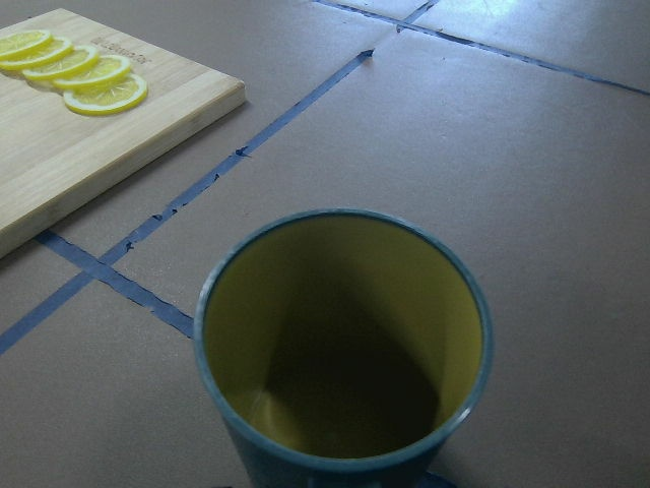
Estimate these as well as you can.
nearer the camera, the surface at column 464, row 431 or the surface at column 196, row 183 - The surface at column 464, row 431.
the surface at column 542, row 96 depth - 39.8 centimetres.
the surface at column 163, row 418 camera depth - 20.6 centimetres.
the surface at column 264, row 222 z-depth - 28.9 centimetres.
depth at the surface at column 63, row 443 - 19.8 centimetres.
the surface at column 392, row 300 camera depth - 17.9 centimetres.
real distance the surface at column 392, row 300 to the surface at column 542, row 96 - 30.7 centimetres.
